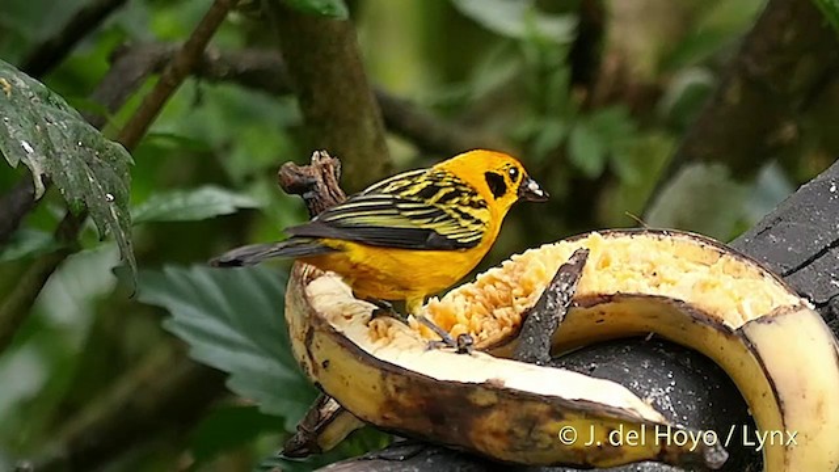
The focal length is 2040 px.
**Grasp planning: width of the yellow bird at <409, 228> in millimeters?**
46

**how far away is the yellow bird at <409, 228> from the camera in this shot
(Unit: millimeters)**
765

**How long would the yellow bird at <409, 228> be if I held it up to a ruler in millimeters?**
128

